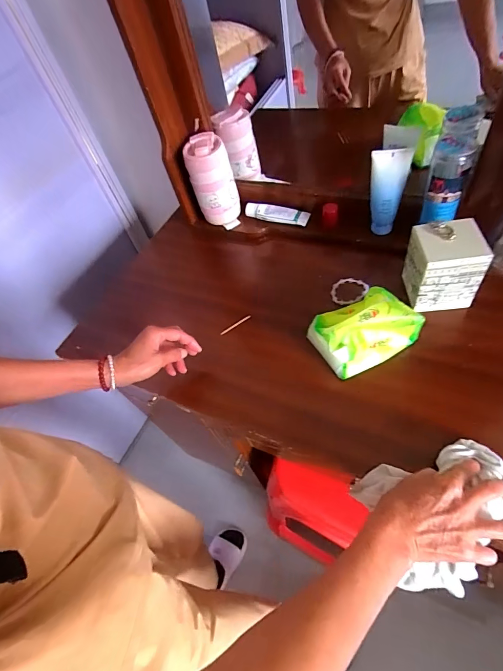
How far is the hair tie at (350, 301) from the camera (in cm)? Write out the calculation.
Edges: (330, 291), (368, 291)
True size ~ 6.7 cm
Size in the image = 368 - 330 = 38 px
Focal length ~ 340 px
Depth = focal length * true size / size in the image = 340 * 6.7 / 38 = 59.9 cm
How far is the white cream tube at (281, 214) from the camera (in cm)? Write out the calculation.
Edges: (245, 209), (309, 219)
True size ~ 13.5 cm
Size in the image = sqrt((309 - 245)**2 + (219 - 209)**2) = 65 px
Depth = focal length * true size / size in the image = 340 * 13.5 / 65 = 70.6 cm
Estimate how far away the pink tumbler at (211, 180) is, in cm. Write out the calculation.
Edges: (198, 133), (229, 229)
True size ~ 19.5 cm
Size in the image = sqrt((229 - 198)**2 + (229 - 133)**2) = 101 px
Depth = focal length * true size / size in the image = 340 * 19.5 / 101 = 65.6 cm
